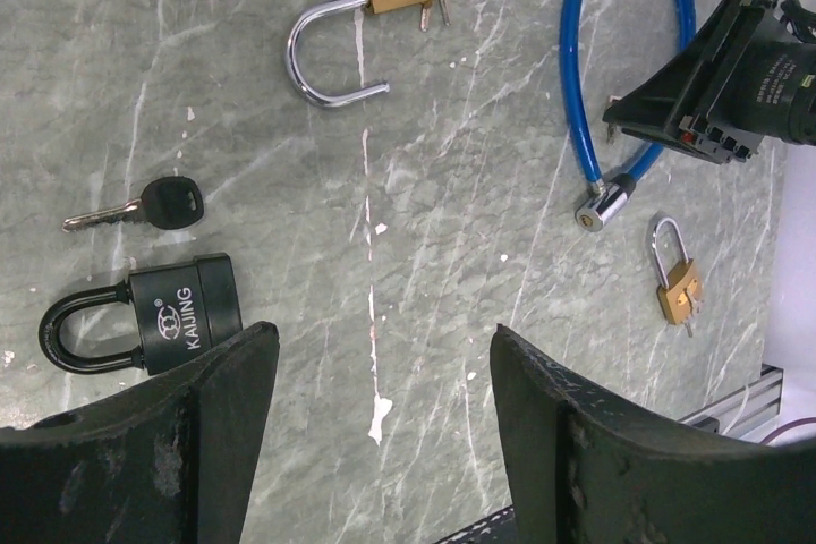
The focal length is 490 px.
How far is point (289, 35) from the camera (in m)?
0.269
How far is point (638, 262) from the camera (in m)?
0.476
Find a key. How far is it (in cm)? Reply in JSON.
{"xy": [169, 206], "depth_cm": 24.8}
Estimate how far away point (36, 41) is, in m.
0.215
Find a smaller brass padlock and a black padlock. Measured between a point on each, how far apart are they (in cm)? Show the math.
Smaller brass padlock: at (679, 289), depth ≈ 49.7 cm
Black padlock: at (183, 295), depth ≈ 23.9 cm
Gap across the image ≈ 39.0 cm
Depth gap = 49.7 − 23.9 = 25.8 cm
Distance = √(gap across the image² + depth gap²) = √(39.0² + 25.8²) = 46.8 cm
